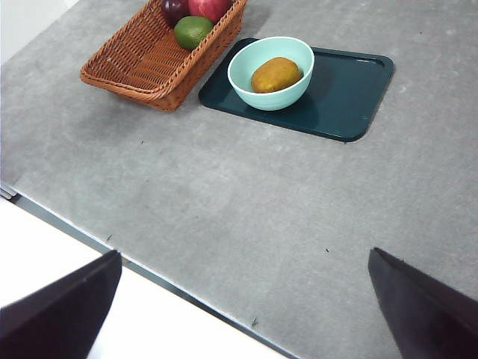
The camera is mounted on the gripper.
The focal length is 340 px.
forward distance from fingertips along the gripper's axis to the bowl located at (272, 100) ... 13.9 inches.
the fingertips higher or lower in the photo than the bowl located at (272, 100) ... Lower.
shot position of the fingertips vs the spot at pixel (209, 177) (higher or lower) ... Lower.
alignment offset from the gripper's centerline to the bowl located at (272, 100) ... 1.5 inches to the right, then 0.3 inches up.
